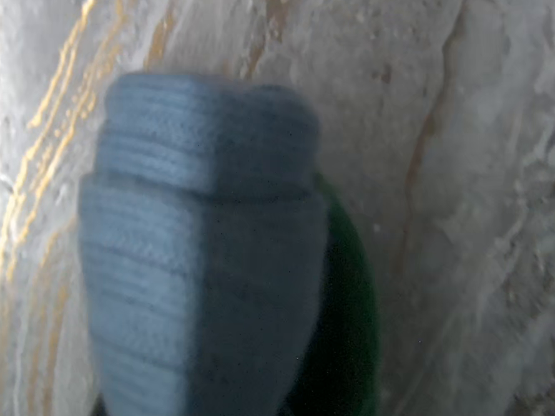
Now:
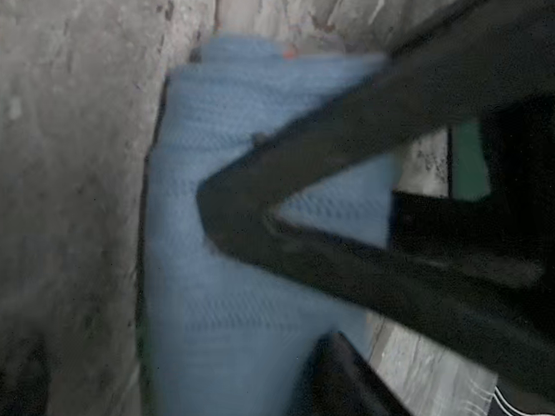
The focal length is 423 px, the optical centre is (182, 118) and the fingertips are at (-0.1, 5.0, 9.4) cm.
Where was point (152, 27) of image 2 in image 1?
[368, 92]
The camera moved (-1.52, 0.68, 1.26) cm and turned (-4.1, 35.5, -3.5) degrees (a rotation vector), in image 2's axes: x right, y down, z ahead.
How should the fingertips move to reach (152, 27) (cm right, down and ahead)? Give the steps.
Same point in image 1: (368, 92)
Lens distortion: small
Without the rotation = (368, 92) rotated by (4.1, -35.5, 3.5) degrees = (96, 66)
Shift in x = 96 - 152 = -56 px
Pixels from centre = 96 - 182 = -86 px
Depth = (focal length · move right - pixels from centre · move ahead) / shift = (423 · (-1.52) - (-86) · 1.26) / (-56) = (-642.96 - (-108.36)) / (-56) = -534.6 / (-56) = 9.5 cm
Right of the camera ≈ -0.7 cm
Down from the camera ≈ -1.9 cm
Offset = (right, down, depth) - fingertips = (-0.7, -1.9, 9.5) - (-0.1, 5.0, 9.4) = (-0.6, -6.9, 0.1) cm
Would closing now pinch that exact spot? no
